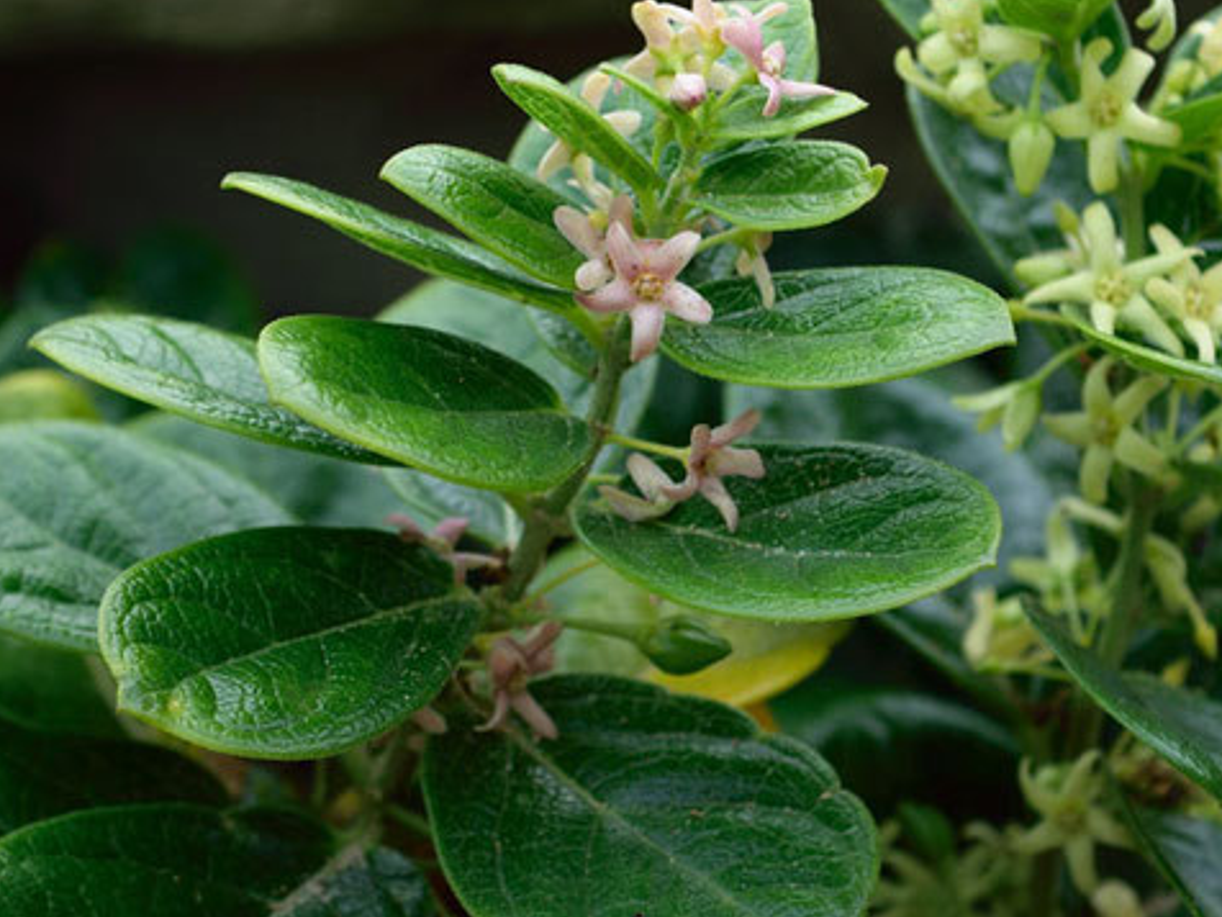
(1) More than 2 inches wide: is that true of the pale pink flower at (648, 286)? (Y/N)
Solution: N
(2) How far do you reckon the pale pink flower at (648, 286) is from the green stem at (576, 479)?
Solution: ~1.3 inches
